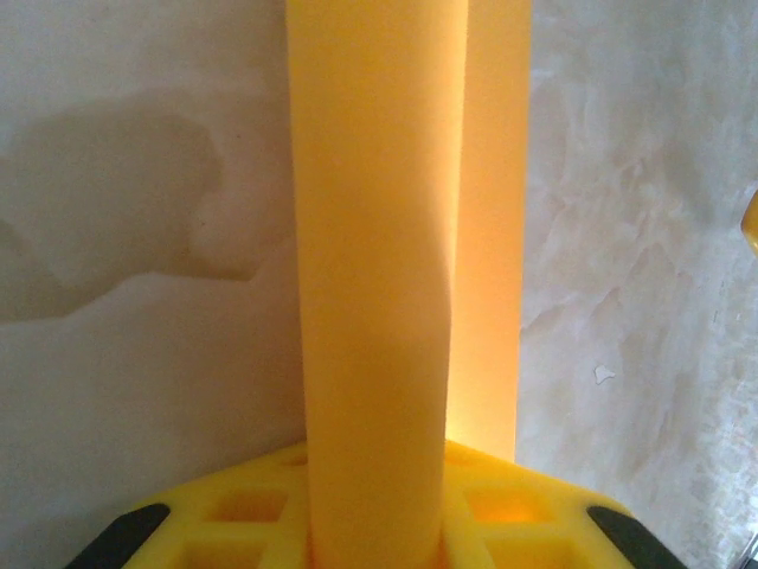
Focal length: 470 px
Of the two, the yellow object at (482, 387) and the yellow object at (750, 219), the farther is the yellow object at (750, 219).
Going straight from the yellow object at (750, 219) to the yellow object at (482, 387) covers 11 cm.
